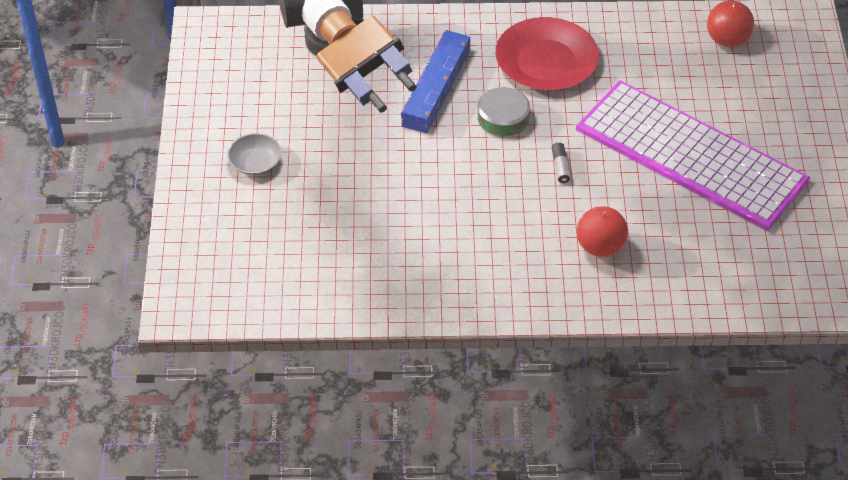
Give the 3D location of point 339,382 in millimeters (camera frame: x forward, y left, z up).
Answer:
(3281, 157, -266)

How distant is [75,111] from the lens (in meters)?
3.724

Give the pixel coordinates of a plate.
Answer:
[547,53]

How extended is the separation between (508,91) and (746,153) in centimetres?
39.6

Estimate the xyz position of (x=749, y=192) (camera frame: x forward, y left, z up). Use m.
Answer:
(2.756, -0.509, 0.074)

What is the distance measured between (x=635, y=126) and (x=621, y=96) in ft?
0.229

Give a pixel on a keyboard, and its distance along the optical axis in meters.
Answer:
(693, 154), 2.807 meters

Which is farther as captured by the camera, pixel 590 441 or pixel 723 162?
pixel 590 441

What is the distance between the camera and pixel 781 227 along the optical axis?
2.733 meters

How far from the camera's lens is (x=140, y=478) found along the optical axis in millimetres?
3149

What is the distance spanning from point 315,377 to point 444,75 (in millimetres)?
699

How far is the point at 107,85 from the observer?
377.2cm

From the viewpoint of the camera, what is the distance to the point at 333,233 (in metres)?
2.727

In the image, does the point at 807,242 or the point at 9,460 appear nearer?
the point at 807,242

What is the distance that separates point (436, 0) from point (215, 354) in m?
0.837

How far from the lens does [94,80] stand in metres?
3.782

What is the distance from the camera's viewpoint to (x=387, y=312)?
8.626 ft

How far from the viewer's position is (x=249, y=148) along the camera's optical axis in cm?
283.2
